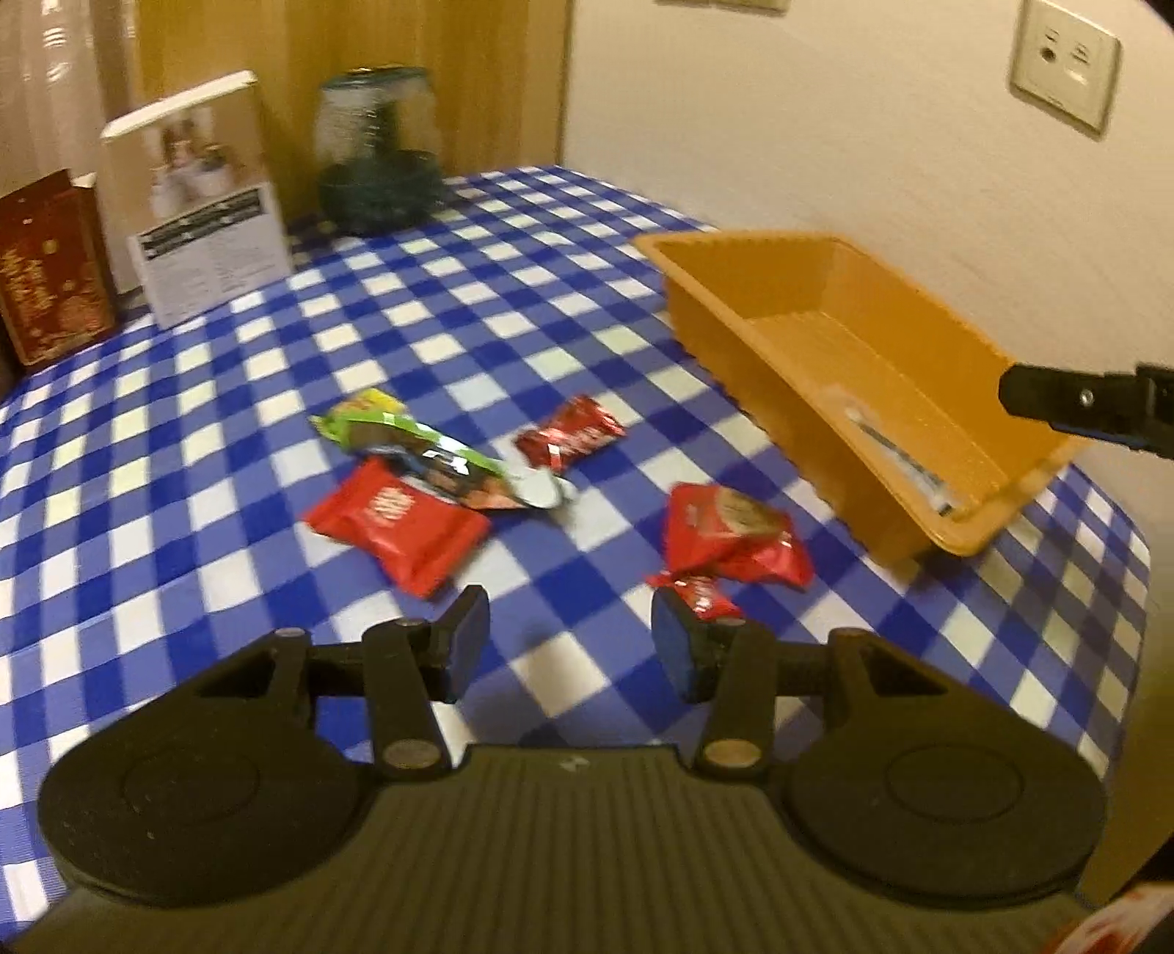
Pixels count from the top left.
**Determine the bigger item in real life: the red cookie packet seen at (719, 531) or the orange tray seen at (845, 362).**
the orange tray

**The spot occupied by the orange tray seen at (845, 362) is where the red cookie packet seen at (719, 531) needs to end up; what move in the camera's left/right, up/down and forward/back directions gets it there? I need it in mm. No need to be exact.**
143 millimetres to the right, then 103 millimetres up, then 146 millimetres forward

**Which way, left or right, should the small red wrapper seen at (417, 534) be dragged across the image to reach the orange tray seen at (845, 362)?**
right

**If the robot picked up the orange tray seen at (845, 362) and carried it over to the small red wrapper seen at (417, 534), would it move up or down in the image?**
down

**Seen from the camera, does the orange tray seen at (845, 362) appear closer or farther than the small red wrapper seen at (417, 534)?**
farther

